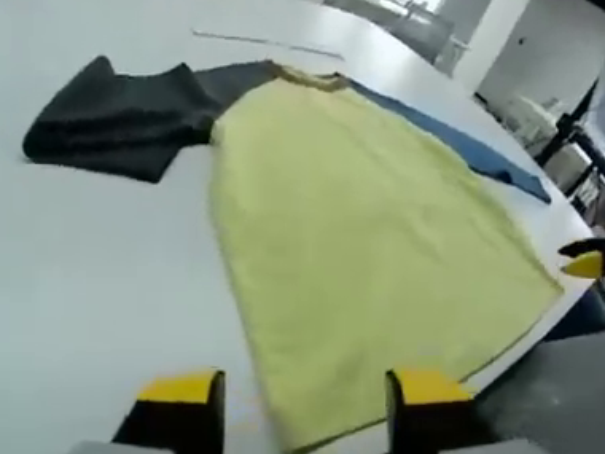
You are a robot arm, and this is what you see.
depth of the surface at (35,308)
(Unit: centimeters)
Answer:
13.8cm, roughly.
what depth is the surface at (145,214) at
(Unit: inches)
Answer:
Maybe 8.3in.
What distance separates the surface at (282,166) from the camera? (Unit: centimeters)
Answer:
That's 28.8cm.
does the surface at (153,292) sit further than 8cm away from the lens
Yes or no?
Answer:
Yes.
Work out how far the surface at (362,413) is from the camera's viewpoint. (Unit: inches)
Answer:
Approximately 6.5in.
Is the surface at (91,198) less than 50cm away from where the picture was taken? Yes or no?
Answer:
Yes.
